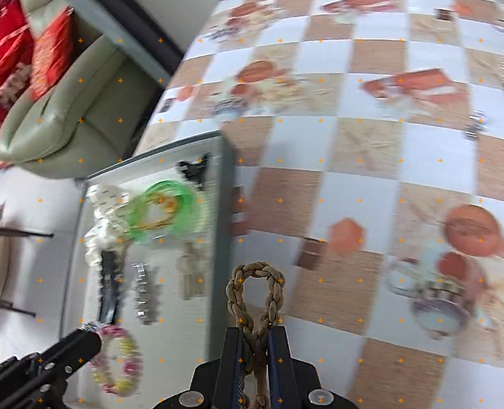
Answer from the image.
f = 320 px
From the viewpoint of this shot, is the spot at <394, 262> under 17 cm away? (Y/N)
N
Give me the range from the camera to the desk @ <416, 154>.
roughly 24.4 cm
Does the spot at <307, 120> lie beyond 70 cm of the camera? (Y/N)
N
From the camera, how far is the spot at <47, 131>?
roughly 88.3 cm
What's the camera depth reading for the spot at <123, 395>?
roughly 25.9 cm
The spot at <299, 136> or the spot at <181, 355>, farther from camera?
the spot at <299, 136>
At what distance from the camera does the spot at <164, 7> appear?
roughly 86.1 cm
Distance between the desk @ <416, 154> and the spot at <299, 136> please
roughly 11.2 cm
